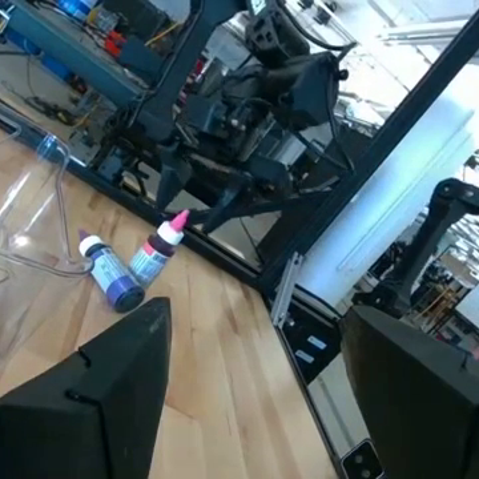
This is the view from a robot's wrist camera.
How far ahead of the fingertips, along the gripper's axis, is the pink cap at pixel (178, 224) (millimeters)? Answer in a sentence.

Projected onto the approach axis, the distance from the fingertips to the pink cap at pixel (178, 224) comes to 355 mm.

Check: the pink cap at pixel (178, 224) lies to the left of the end effector? Write 1 for yes and 0 for no.

1

Sideways move to line up with the small purple bottle at pixel (148, 261), please. Give it in millimeters. Answer in a sentence.

The side-to-side move that centers the gripper on the small purple bottle at pixel (148, 261) is 92 mm left.

Would the hand remain short of the small purple bottle at pixel (148, 261) following a 600 mm forward move along its axis? Write 1 for yes and 0 for no.

0

